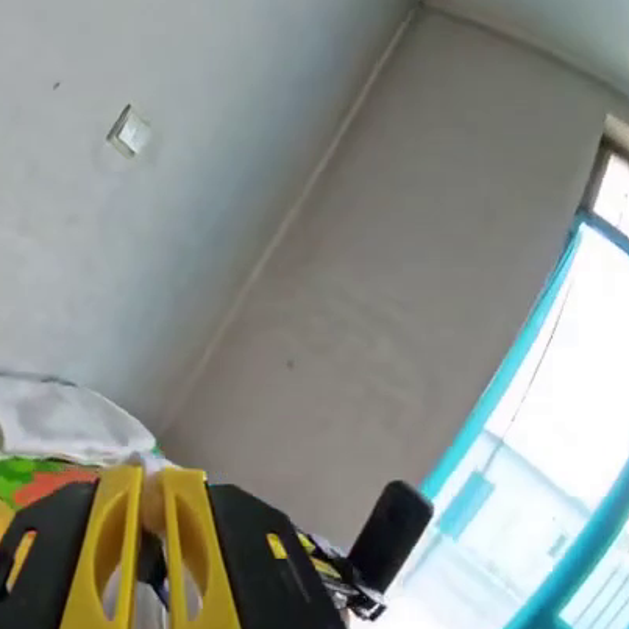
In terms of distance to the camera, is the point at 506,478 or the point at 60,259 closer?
the point at 60,259

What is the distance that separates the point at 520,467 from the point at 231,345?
1.73 meters

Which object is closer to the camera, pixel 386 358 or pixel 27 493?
pixel 27 493

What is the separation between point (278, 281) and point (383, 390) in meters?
0.78

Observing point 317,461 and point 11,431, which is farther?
point 317,461

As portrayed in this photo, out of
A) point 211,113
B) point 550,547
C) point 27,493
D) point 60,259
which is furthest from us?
point 550,547

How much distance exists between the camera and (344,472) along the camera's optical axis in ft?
6.94

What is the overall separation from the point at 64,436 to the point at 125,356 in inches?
35.92

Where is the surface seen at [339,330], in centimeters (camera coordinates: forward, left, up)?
(227.9, -12.6, -7.5)

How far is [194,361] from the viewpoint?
2.26 meters

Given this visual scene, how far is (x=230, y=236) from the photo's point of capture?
6.748 ft

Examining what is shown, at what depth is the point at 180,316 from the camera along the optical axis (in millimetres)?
1953

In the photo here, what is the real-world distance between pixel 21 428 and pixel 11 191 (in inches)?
24.89

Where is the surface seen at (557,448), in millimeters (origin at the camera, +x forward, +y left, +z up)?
(2265, -1383, -612)

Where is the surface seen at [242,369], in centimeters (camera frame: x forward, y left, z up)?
(231.2, 37.4, -28.3)

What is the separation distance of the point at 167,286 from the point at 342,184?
1.18 metres

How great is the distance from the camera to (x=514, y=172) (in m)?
2.26

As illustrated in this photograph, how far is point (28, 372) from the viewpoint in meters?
1.22

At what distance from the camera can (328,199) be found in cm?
245.8

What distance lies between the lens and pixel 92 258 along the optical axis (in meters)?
1.32

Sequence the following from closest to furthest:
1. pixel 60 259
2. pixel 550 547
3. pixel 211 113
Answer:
pixel 60 259, pixel 211 113, pixel 550 547

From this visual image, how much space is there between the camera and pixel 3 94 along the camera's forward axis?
2.712 ft

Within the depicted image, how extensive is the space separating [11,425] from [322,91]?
6.991 ft
